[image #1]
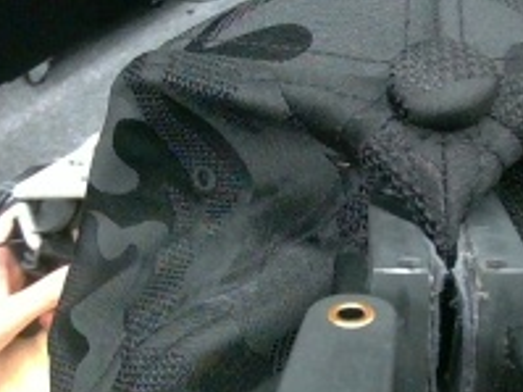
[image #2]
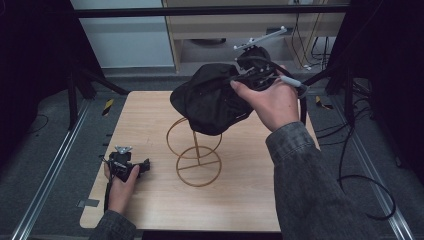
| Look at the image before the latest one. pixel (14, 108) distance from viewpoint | 1.660 metres |
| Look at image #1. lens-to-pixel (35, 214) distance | 0.457 metres |
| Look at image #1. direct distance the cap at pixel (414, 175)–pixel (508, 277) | 0.024 metres |
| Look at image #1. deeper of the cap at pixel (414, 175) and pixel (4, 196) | pixel (4, 196) |
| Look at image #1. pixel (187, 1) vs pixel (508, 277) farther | pixel (187, 1) |
